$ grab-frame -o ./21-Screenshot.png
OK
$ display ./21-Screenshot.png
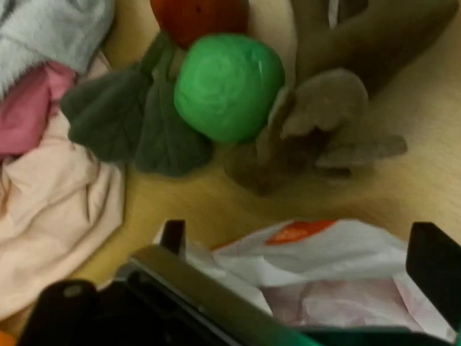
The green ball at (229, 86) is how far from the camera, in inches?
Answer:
10.9 inches
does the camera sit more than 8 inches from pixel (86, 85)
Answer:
yep
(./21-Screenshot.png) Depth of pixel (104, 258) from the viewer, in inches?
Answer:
14.3 inches
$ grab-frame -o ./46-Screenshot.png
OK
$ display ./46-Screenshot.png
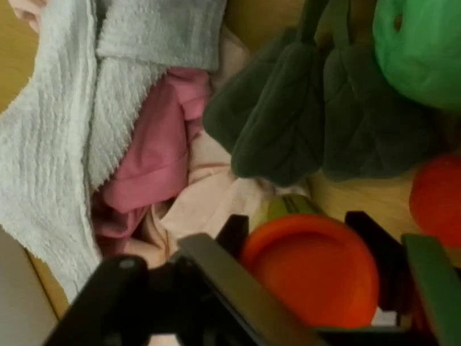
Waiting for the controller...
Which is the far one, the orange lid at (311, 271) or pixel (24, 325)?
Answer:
pixel (24, 325)
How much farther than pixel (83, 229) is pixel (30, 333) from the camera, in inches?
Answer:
4.1 inches
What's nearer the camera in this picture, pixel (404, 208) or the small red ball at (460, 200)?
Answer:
the small red ball at (460, 200)
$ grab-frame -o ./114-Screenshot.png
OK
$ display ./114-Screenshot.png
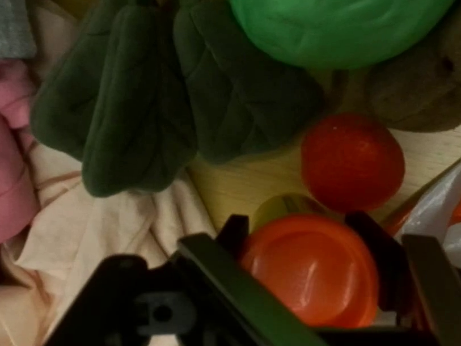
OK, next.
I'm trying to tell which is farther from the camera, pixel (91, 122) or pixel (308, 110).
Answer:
pixel (308, 110)
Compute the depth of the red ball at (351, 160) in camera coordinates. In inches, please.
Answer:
7.0 inches
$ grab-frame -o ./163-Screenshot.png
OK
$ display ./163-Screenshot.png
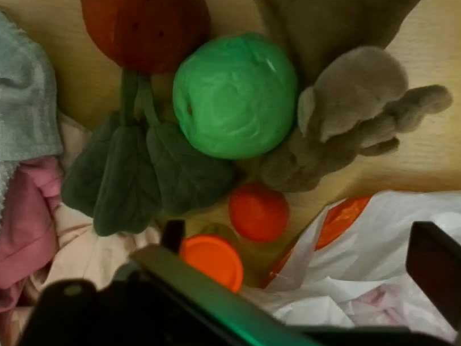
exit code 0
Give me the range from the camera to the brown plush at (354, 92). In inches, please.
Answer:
9.2 inches
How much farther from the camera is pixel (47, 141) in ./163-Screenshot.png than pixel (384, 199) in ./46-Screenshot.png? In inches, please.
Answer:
1.8 inches
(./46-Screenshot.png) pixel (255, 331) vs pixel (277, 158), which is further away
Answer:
pixel (277, 158)
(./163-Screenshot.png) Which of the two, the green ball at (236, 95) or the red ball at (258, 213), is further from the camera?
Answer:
the red ball
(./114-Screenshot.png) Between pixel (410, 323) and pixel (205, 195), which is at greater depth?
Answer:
pixel (205, 195)
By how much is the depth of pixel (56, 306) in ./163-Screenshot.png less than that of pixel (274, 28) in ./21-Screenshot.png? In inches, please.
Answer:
10.2 inches
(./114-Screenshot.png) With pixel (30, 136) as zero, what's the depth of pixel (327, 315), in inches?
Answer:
-2.7 inches
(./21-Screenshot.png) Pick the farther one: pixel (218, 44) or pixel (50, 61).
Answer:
pixel (50, 61)
